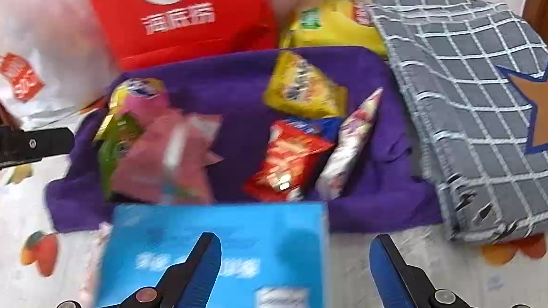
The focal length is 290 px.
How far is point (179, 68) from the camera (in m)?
0.328
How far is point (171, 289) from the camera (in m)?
0.076
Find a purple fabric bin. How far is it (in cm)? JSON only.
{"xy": [382, 197], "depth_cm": 19.6}
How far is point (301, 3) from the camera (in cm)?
37.0
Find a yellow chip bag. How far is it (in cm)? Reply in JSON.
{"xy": [298, 89], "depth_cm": 26.7}
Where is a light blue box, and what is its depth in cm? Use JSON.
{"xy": [267, 297], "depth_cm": 14.2}
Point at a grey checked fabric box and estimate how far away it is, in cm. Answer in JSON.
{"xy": [450, 47], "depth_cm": 30.7}
